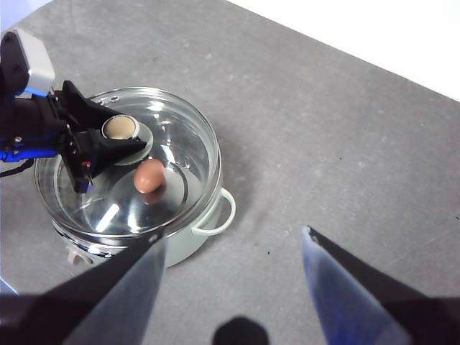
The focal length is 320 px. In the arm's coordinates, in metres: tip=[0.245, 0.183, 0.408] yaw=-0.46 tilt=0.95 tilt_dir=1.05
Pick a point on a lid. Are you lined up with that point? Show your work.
Lid: pixel (180, 136)
Spot straight below the gripper: (206, 339)
Error right in the image ≈ -0.062 m
Error up in the image ≈ 0.269 m
Image right, in the arm's axes = (cos(yaw), sin(yaw)) = (cos(-0.46), sin(-0.46)) = (0.896, -0.444)
Image up, in the arm's axes = (-sin(yaw), cos(yaw)) = (0.444, 0.896)
Move = error right × image right + error up × image up = -0.062 × (0.896, -0.444) + 0.269 × (0.444, 0.896) = (0.064, 0.269) m
New position = tip + move = (0.245, 0.183) + (0.064, 0.269) = (0.309, 0.452) m
Length of the move = √(0.064² + 0.269²) = 0.277 m
Lined up (within 0.02 m)? 0.277 ≥ 0.02, so no
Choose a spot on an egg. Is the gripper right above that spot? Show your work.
Egg: pixel (149, 175)
Spot straight below the gripper: (206, 339)
Error right in the image ≈ -0.102 m
Error up in the image ≈ 0.206 m
Image right, in the arm's axes = (cos(yaw), sin(yaw)) = (cos(-0.46), sin(-0.46)) = (0.896, -0.444)
Image up, in the arm's axes = (-sin(yaw), cos(yaw)) = (0.444, 0.896)
Move = error right × image right + error up × image up = -0.102 × (0.896, -0.444) + 0.206 × (0.444, 0.896) = (0.000, 0.230) m
New position = tip + move = (0.245, 0.183) + (0.000, 0.230) = (0.245, 0.413) m
Length of the move = √(0.000² + 0.230²) = 0.230 m
Lined up (within 0.02 m)? 0.230 ≥ 0.02, so no
